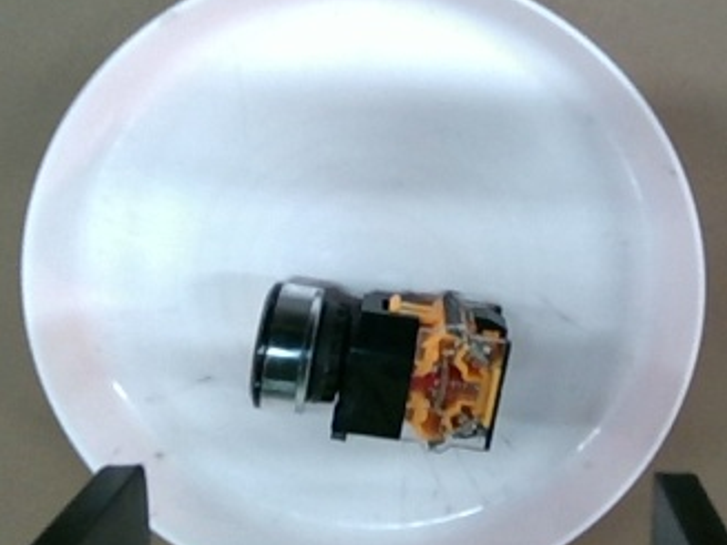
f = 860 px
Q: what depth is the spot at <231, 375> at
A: About 26.6 centimeters
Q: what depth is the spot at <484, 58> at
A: About 22.8 centimeters
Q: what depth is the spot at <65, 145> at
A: About 23.1 centimeters
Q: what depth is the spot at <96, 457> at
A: About 26.0 centimeters
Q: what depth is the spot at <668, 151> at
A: About 21.3 centimeters
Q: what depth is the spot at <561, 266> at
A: About 24.6 centimeters
